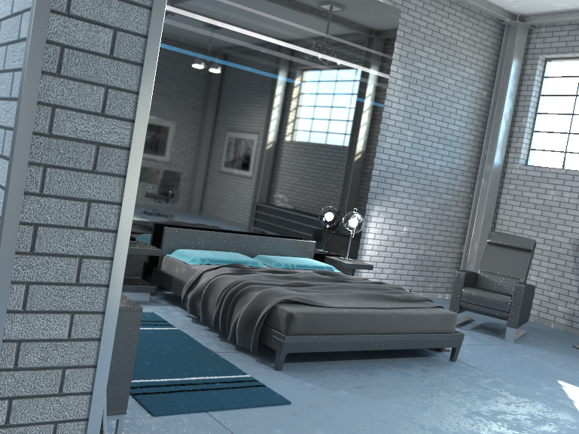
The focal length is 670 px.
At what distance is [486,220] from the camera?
29.8 feet

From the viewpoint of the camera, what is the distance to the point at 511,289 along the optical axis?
24.7 ft

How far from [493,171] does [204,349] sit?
18.3 feet

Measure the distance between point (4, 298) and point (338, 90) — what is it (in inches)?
246

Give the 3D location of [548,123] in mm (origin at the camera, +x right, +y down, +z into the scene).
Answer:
(3506, -1264, 8916)

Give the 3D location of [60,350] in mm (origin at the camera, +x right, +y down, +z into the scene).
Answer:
(-576, 336, 1706)

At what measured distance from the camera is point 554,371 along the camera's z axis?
6010mm

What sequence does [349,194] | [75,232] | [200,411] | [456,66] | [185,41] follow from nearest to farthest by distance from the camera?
[75,232] → [200,411] → [185,41] → [349,194] → [456,66]

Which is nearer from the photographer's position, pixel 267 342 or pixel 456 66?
pixel 267 342

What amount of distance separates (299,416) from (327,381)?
77cm

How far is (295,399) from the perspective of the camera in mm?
4137

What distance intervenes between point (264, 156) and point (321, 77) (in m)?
1.12

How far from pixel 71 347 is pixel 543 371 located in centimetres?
519

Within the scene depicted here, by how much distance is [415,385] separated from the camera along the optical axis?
4859mm

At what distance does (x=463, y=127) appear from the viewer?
29.5ft

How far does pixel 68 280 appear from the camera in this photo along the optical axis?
5.55ft

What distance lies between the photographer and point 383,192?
835cm

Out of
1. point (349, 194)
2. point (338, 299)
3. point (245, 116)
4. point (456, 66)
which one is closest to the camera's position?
point (338, 299)

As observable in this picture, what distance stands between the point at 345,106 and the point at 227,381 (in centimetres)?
421

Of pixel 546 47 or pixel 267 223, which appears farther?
pixel 546 47

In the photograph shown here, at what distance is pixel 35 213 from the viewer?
1621 mm

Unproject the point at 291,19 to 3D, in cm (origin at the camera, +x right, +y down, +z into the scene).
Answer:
(2, -208, 703)

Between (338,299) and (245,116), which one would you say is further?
(245,116)
